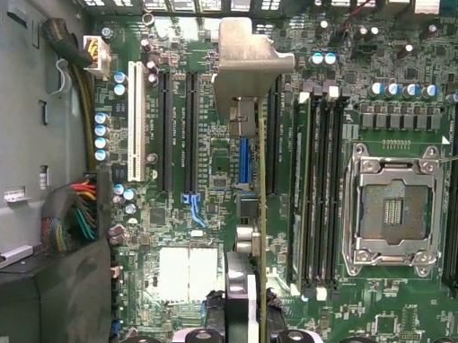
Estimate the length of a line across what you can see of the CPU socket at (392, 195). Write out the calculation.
Physical size ≈ 8.3 cm
Opposite edges: (391, 265), (394, 157)
Size in pixels = √((394 − 391)² + (265 − 157)²) = 108 px
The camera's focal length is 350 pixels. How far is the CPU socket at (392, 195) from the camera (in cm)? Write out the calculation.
Depth = focal length × physical size ÷ size in pixels = 350 × 8.3 ÷ 108 = 26.9 cm
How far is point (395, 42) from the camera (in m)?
0.262
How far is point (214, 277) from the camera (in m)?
0.275
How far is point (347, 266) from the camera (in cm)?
27.7
